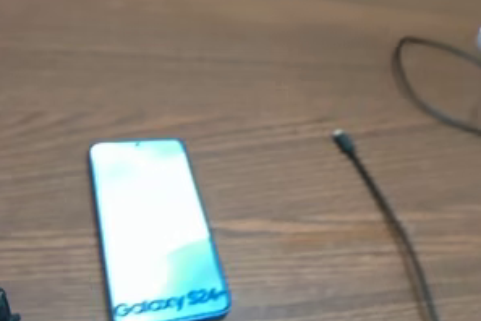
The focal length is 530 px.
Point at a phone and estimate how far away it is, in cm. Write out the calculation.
Location: (164, 271)
Edge pixels: (101, 240), (208, 225)
Size in pixels = sqrt((208 - 101)**2 + (240 - 225)**2) = 108 px
Physical size ~ 7.5 cm
Distance from the camera = focal length * physical size / size in pixels = 530 * 7.5 / 108 = 36.8 cm
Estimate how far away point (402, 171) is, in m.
0.50
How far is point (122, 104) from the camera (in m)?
0.47
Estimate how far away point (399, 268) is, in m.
0.42
